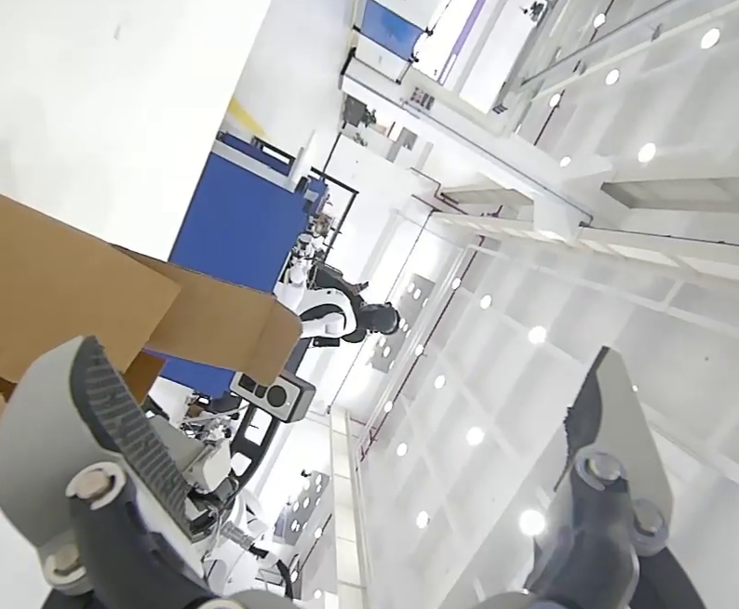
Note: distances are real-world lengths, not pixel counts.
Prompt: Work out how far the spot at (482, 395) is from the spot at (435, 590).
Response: 3.09 m

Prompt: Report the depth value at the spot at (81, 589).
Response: 0.07 m

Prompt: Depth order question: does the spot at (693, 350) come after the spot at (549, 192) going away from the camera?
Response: no

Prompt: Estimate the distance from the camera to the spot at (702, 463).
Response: 4.15 m

